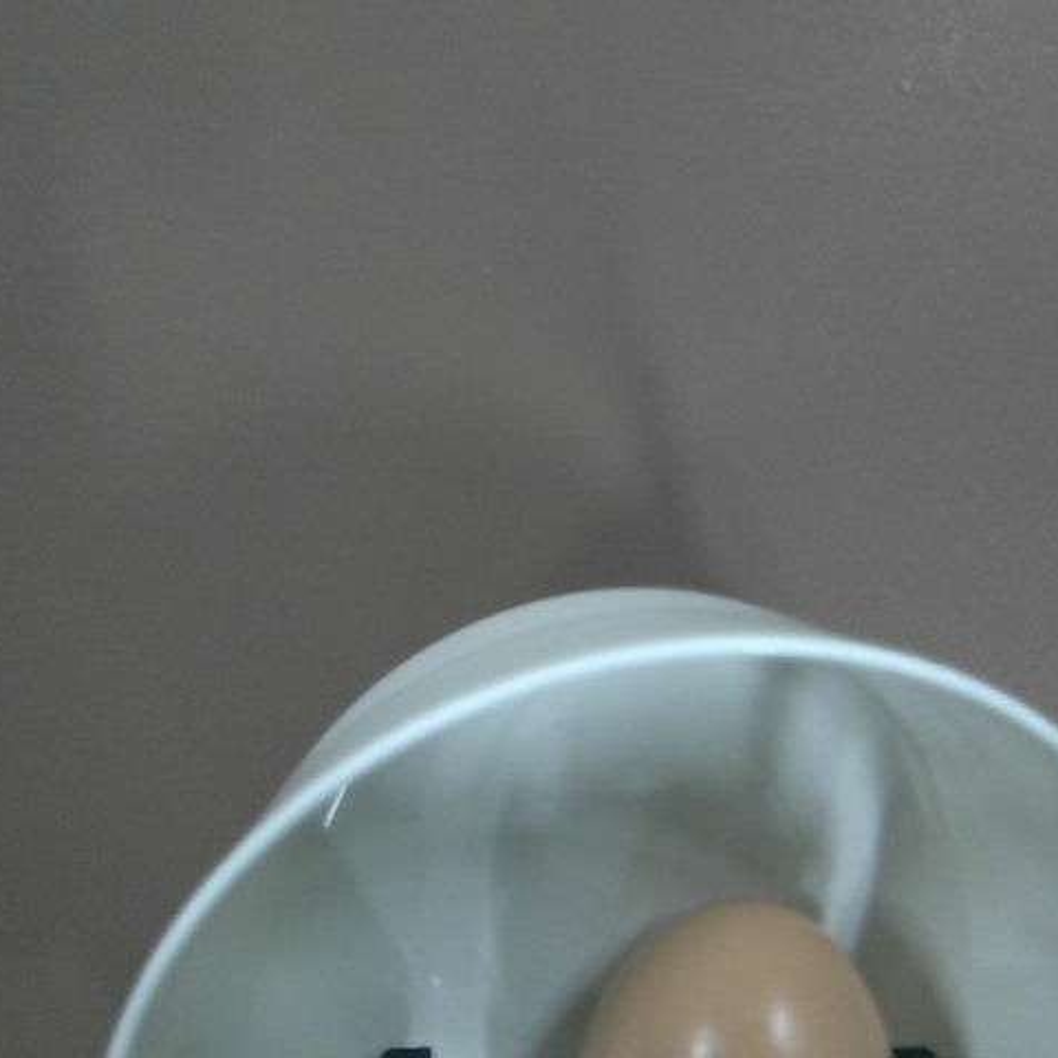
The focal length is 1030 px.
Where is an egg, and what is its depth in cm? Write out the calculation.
Position in the image: (739, 979)
Edges: (611, 979), (860, 979)
Size in pixels = 860 - 611 = 249 px
Physical size ≈ 3.7 cm
Depth = focal length · physical size / size in pixels = 1030 · 3.7 / 249 = 15.3 cm
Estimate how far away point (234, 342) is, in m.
0.165
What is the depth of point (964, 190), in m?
0.171
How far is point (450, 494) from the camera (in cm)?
16.7
